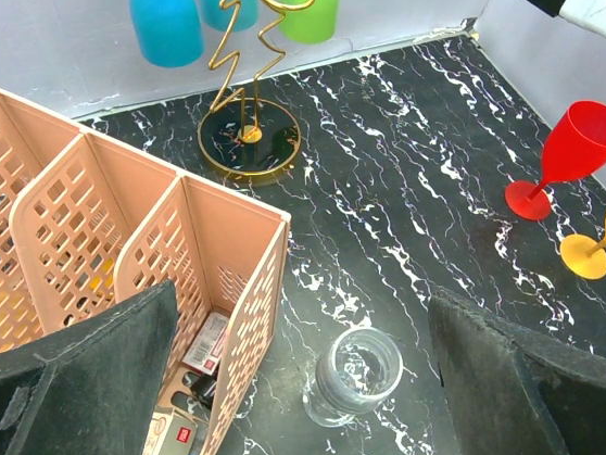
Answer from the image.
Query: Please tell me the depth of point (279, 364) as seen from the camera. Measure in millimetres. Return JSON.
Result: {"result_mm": 502}
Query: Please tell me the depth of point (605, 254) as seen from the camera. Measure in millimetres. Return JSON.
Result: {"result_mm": 627}
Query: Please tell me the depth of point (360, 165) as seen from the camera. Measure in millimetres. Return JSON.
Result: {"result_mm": 670}
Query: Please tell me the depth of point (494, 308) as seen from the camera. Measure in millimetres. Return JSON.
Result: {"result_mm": 567}
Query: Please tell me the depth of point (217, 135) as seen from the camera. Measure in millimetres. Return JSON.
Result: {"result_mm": 649}
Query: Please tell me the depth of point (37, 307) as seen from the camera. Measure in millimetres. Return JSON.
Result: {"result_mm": 328}
